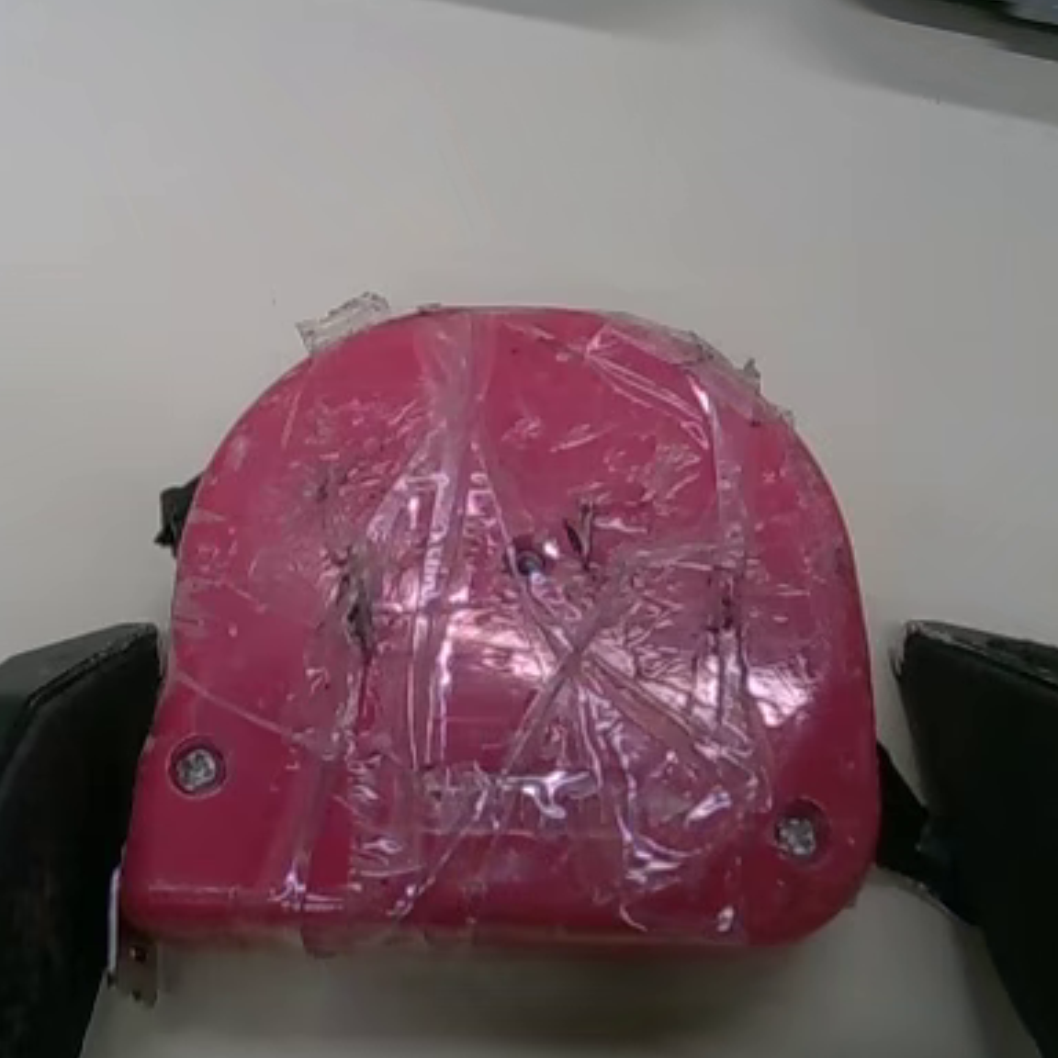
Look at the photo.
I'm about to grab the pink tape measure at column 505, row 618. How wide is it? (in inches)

About 2 in.

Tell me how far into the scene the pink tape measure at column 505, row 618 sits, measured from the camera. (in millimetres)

The depth is 81 mm.

